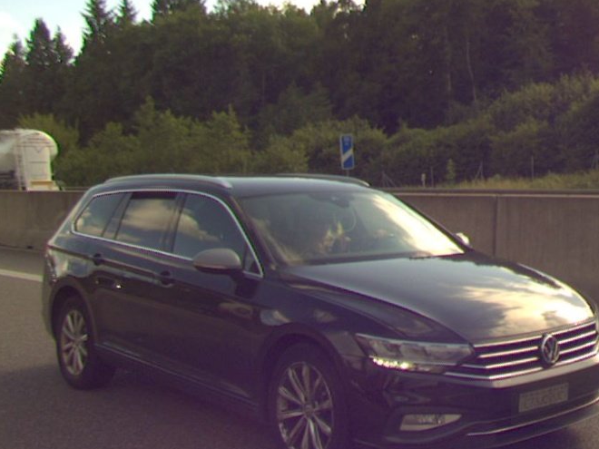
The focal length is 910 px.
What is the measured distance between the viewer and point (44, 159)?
4847cm

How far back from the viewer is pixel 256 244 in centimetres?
518

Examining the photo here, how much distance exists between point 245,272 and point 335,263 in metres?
1.42

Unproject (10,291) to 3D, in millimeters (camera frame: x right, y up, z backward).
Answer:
(-3709, -831, -13177)

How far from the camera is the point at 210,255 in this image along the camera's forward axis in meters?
5.05

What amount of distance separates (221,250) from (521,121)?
48.2 metres

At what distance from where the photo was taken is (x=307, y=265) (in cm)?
623

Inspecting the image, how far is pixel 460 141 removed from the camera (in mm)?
51270

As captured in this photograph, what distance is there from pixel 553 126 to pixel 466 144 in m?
5.09

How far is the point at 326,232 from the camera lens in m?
6.37

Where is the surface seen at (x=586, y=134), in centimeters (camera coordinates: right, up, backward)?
(1444, 437, -4388)

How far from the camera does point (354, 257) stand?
614 centimetres

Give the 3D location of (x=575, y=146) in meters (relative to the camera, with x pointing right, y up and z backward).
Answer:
(14.48, 3.96, -45.82)

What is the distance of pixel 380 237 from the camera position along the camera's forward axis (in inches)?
234

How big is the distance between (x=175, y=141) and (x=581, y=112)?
28.5 m

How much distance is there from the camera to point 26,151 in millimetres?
47981

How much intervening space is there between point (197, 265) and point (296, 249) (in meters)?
1.38
